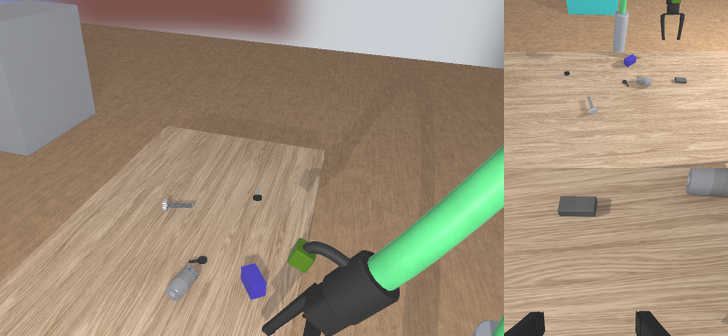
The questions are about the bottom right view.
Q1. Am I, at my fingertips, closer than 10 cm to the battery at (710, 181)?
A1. no

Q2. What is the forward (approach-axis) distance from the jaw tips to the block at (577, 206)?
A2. 16.6 cm

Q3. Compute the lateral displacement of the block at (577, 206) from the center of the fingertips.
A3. left: 2.7 cm

